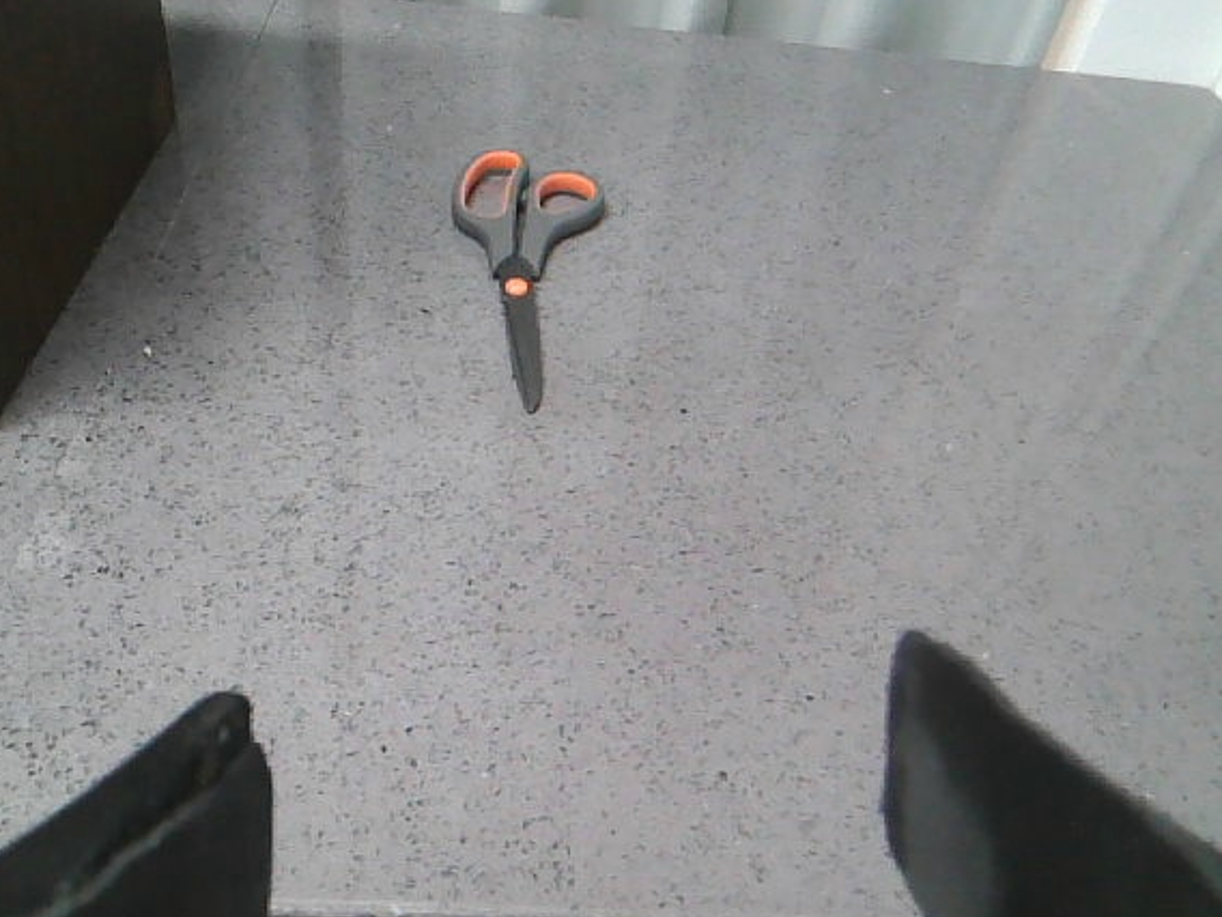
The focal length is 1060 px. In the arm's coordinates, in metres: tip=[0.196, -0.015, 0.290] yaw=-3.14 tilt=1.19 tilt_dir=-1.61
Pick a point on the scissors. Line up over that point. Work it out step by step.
Scissors: at (523, 224)
Going straight down, the gripper lands: below the image
Gap right in the image ≈ -0.009 m
Gap up in the image ≈ 0.414 m
Image right, in the arm's axes = (cos(yaw), sin(yaw)) = (cos(-3.14), sin(-3.14)) = (-1.000, -0.002)
Image up, in the arm's axes = (-sin(yaw), cos(yaw)) = (0.002, -1.000)
Move = gap right * image right + gap up * image up = -0.009 * (-1.000, -0.002) + 0.414 * (0.002, -1.000) = (0.010, -0.414) m
New position = tip + move = (0.196, -0.015) + (0.010, -0.414) = (0.206, -0.429) m
Distance to move = sqrt(0.010^2 + (-0.414)^2) = 0.414 m
Lined up to begin with (within 0.02 m)? 0.414 >= 0.02, so no
